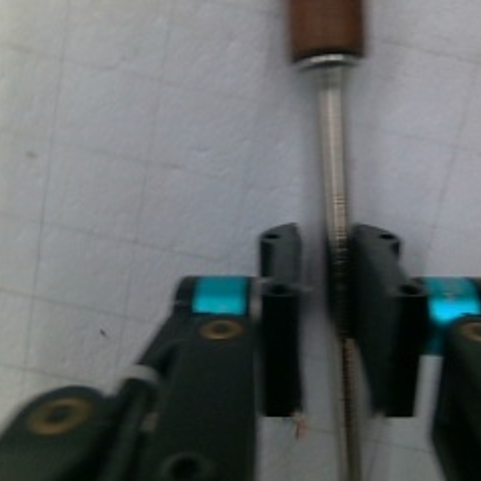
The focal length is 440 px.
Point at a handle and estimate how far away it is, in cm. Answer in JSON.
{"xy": [327, 21], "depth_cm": 8.5}
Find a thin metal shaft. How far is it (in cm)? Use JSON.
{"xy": [329, 73], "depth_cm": 9.4}
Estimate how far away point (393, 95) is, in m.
0.10
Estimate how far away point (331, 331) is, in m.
0.10
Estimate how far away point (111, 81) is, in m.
0.10
